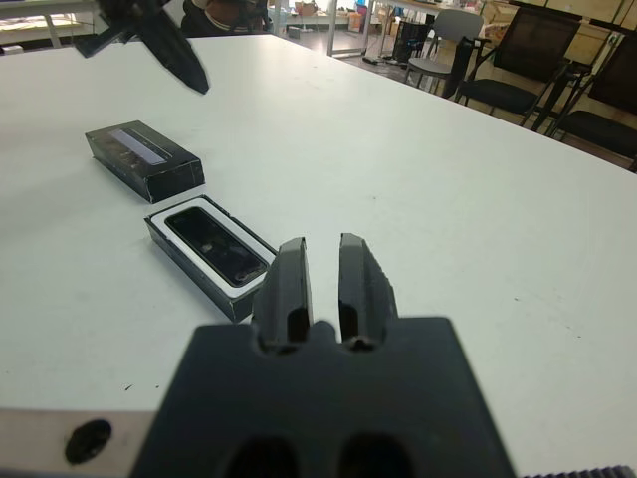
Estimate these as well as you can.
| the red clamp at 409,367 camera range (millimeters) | no red clamp in view |
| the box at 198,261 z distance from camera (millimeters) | 193 |
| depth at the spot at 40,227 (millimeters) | 225 |
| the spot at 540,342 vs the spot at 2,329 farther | spot at 540,342 |
